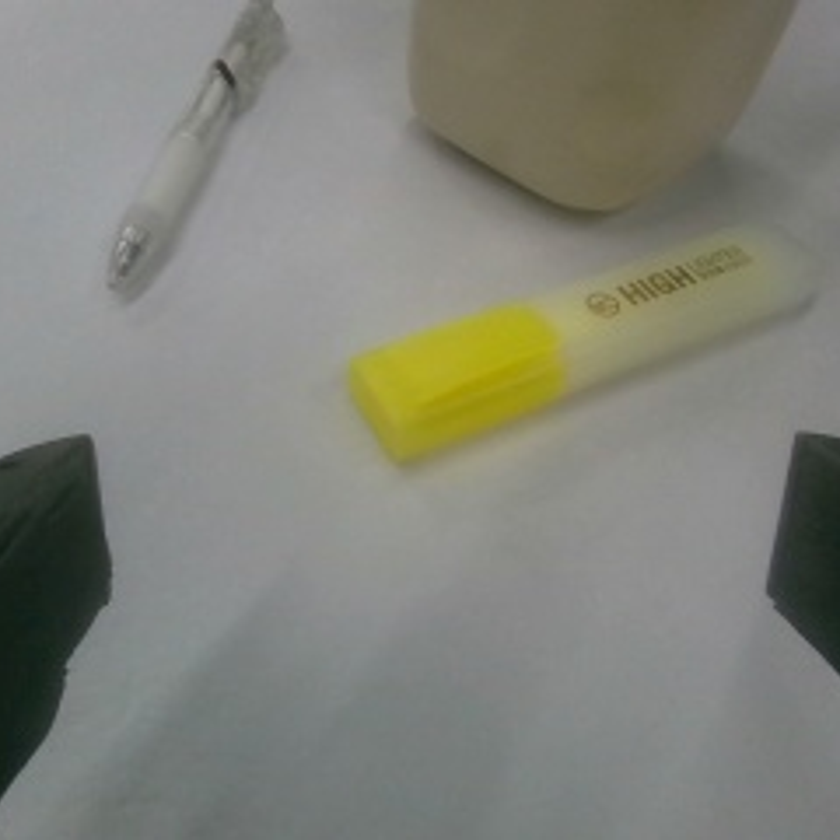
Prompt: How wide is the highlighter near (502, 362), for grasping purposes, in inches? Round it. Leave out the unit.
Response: 1

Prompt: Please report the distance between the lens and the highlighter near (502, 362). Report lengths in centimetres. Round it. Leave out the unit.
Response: 16

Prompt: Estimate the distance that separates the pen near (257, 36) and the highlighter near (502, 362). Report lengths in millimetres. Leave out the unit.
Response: 161

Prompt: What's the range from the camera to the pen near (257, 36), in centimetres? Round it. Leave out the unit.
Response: 25

